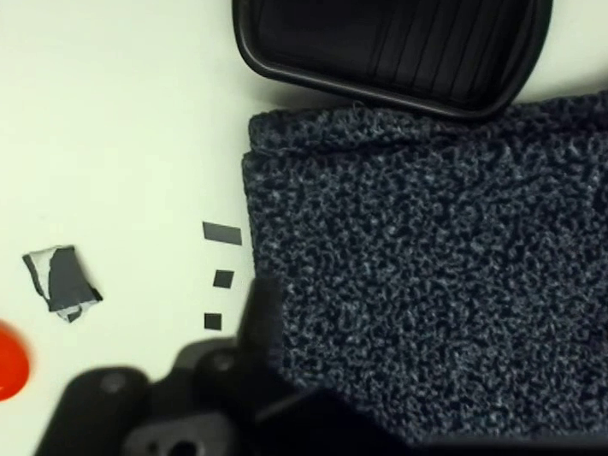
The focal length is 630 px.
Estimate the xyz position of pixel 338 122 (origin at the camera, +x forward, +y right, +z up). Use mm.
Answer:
(527, 29, 89)

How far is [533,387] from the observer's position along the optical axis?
0.612 meters

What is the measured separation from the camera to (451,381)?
610 mm

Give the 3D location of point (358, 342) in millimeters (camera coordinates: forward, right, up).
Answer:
(590, 52, -108)

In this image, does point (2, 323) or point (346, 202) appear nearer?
point (346, 202)

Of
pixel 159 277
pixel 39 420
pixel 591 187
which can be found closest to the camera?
pixel 591 187

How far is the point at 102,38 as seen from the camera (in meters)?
0.540

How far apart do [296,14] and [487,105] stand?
0.182 m

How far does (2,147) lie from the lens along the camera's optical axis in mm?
579

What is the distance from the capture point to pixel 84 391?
0.106m

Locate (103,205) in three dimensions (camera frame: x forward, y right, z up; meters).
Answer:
(0.603, -0.190, 0.021)

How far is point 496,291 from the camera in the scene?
0.571 metres

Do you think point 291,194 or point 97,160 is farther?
point 97,160

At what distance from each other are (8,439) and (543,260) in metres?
0.603

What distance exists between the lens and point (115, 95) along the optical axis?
56.0 centimetres

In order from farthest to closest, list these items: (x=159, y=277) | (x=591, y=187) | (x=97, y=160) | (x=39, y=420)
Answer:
1. (x=39, y=420)
2. (x=159, y=277)
3. (x=97, y=160)
4. (x=591, y=187)

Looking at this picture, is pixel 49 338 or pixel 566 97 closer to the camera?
pixel 566 97

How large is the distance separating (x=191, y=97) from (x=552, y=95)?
32.6cm

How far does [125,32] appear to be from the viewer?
538 mm

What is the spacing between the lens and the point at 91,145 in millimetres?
578

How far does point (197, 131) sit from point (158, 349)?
0.796 ft

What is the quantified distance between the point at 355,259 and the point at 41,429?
0.418 meters

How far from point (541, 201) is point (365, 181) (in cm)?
15.4
